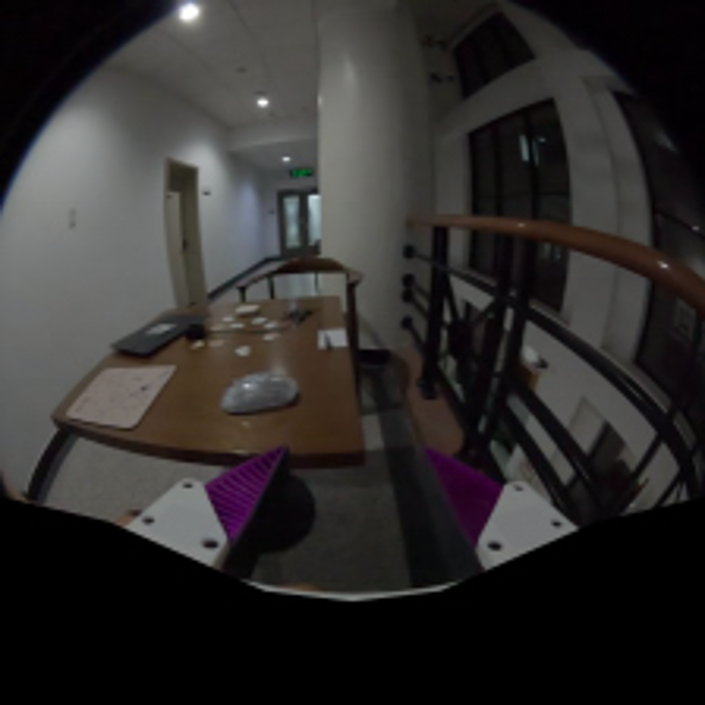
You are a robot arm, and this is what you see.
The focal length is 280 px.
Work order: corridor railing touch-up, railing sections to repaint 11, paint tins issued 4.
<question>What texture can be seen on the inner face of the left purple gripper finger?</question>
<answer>It has a row of parallel ridges.</answer>
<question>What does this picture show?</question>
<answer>It shows a fisheye view of an indoor corridor with a wooden table holding various items, a chair behind it, a thick white pillar and a black metal railing, with two purple gripper fingers in the foreground.</answer>
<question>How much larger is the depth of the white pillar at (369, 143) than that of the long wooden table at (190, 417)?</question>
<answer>~98.9 cm</answer>
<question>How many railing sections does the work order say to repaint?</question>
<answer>The work order says to repaint 11 railing sections.</answer>
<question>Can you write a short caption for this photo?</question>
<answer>A gripper faces a cluttered wooden table beside a railing in a dim hallway.</answer>
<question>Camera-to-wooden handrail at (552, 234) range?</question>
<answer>~39.9 cm</answer>
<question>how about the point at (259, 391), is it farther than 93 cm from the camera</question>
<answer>no</answer>
